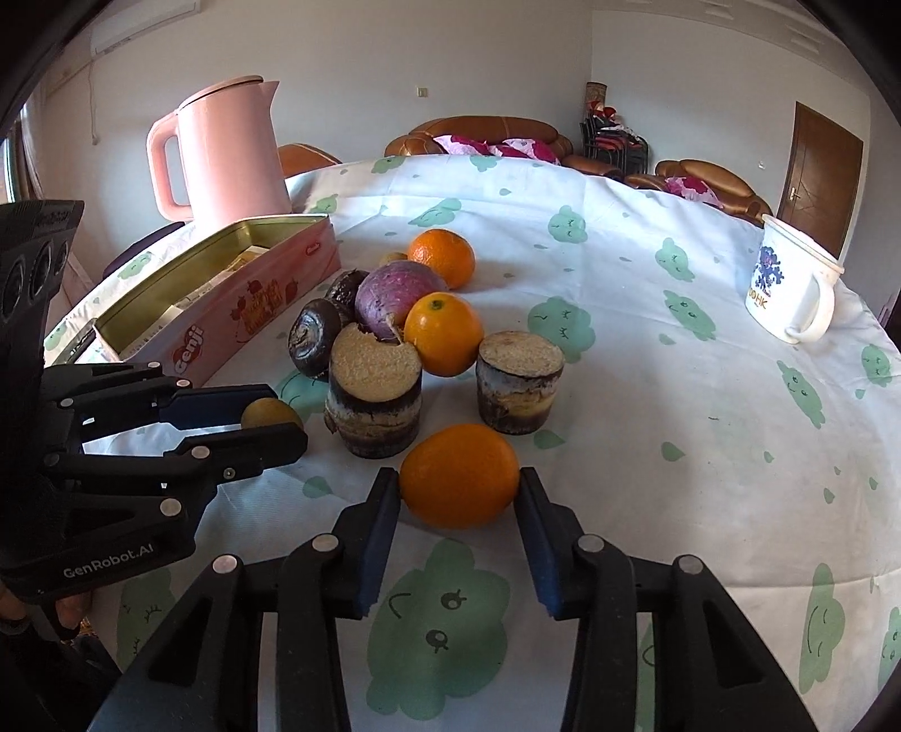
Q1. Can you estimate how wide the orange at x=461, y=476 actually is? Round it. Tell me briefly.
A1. Best guess: 4 cm.

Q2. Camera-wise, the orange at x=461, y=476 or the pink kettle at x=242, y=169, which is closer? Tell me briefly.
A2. Going with the orange.

